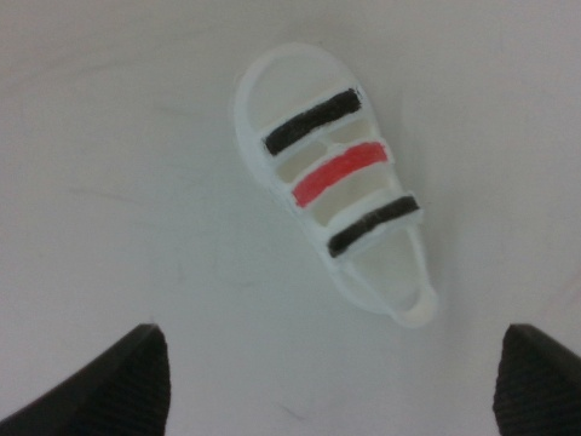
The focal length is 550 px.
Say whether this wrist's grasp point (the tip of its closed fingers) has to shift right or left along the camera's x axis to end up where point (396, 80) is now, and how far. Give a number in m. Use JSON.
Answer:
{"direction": "right", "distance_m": 0.037}

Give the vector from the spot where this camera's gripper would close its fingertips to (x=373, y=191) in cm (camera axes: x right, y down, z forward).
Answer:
(2.2, -4.2, 8.8)

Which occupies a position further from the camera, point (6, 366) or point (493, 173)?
point (493, 173)

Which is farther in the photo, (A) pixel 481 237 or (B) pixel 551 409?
(A) pixel 481 237

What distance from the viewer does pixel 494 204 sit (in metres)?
0.265

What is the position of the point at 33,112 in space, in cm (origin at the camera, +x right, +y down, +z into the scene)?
(-9.8, -4.0, 21.1)

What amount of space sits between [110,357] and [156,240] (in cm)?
13.9

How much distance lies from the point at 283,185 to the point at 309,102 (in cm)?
3.3

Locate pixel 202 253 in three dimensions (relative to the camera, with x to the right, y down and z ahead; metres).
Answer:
(-0.038, 0.016, 0.240)

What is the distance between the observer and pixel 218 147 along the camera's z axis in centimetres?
22.9

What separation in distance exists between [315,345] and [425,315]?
0.217 feet

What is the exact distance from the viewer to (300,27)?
0.224m

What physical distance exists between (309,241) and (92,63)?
116 millimetres

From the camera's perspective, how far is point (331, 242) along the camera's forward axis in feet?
0.679

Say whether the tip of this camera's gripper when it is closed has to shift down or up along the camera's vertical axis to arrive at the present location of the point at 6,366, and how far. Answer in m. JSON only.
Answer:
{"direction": "down", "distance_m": 0.030}

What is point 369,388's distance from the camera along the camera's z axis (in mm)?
279

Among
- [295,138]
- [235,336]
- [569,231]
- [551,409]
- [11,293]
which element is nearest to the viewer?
[551,409]

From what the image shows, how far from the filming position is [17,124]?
21.1cm

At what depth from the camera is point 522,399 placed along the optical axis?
4.17 inches

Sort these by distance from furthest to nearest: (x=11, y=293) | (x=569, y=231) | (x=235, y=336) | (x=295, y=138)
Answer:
(x=569, y=231) → (x=235, y=336) → (x=11, y=293) → (x=295, y=138)

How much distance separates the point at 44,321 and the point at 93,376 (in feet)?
0.522

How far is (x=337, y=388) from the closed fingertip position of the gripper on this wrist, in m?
0.166

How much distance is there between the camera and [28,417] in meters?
0.080

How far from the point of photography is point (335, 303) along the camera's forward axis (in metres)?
0.261

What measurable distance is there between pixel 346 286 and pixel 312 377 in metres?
0.057

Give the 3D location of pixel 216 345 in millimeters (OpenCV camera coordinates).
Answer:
(-34, 59, 254)

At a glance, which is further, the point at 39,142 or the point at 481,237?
the point at 481,237
